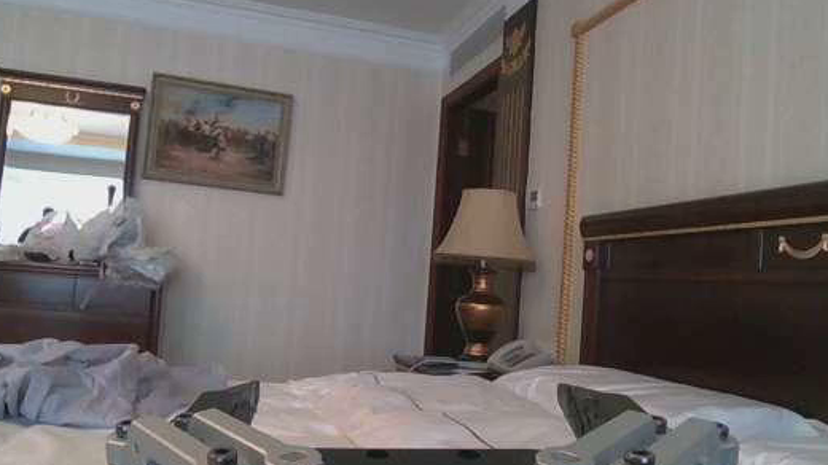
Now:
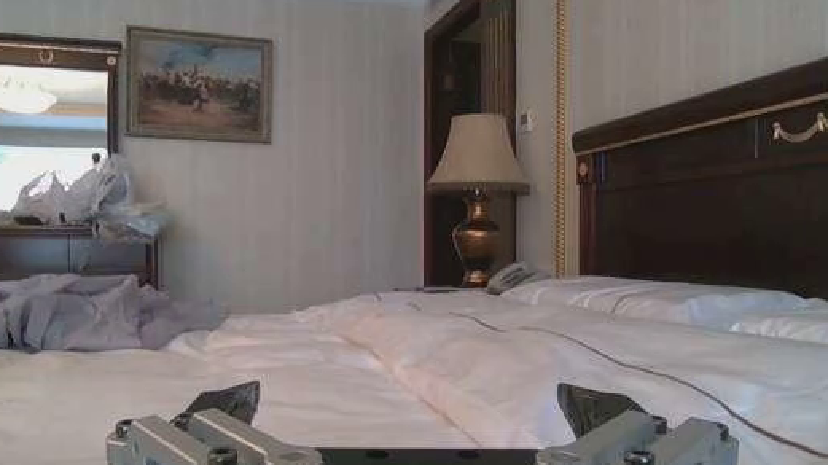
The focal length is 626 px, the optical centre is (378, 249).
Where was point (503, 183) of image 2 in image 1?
[510, 260]
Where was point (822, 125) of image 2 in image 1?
[826, 245]
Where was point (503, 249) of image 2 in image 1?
[506, 324]
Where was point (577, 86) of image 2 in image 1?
[587, 171]
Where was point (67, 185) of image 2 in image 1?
[80, 223]
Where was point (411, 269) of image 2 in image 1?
[412, 337]
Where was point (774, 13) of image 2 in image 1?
[783, 128]
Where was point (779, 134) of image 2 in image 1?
[784, 248]
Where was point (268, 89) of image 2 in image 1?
[285, 143]
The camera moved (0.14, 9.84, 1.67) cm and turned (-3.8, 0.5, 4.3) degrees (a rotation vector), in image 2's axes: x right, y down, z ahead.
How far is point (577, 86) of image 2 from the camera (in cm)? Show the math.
In image 1: (587, 171)
Lens distortion: small
Without the rotation = (587, 171) rotated by (3.8, -0.5, -4.3) degrees = (575, 113)
Shift in y = 113 - 86 = 27 px
Pixels from centre = 113 - 249 = -136 px
Depth = (focal length × move down - pixels from centre × move ahead) / shift = (626 × 9.84 - (-136) × 1.67) / 27 = (6159.84 - (-227.12)) / 27 = 6386.96 / 27 = 236.6 cm
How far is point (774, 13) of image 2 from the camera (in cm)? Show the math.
In image 1: (783, 128)
Lens distortion: small
Without the rotation = (783, 128) rotated by (3.8, -0.5, -4.3) degrees = (770, 55)
Shift in y = 55 - 13 = 42 px
Pixels from centre = 55 - 249 = -194 px
Depth = (focal length × move down - pixels from centre × move ahead) / shift = (626 × 9.84 - (-194) × 1.67) / 42 = (6159.84 - (-323.98)) / 42 = 6483.82 / 42 = 154.4 cm
